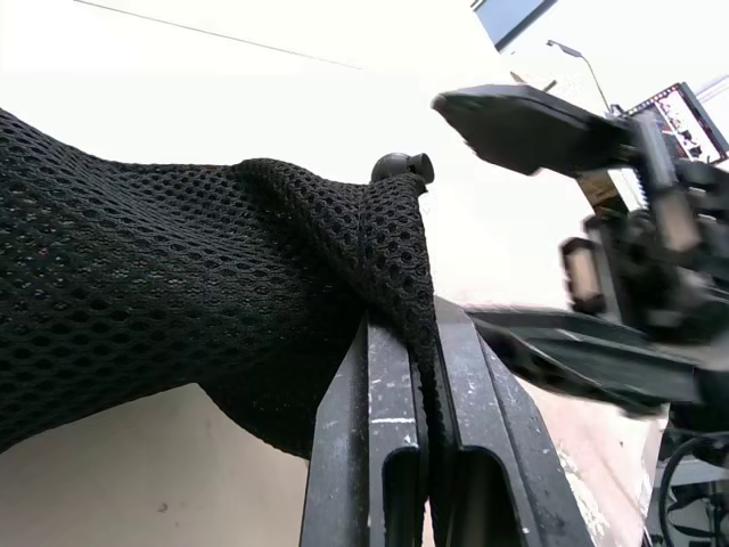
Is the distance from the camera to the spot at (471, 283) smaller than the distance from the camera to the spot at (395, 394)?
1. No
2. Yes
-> 1.
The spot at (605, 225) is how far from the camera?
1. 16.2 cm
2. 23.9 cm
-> 1.
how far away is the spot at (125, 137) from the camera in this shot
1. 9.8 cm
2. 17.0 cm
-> 2.
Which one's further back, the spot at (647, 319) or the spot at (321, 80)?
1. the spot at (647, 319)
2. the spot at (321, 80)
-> 2.
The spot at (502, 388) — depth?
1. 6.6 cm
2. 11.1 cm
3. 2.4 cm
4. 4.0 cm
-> 1.
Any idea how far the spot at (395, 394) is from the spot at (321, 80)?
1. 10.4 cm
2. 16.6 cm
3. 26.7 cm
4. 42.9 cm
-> 3.
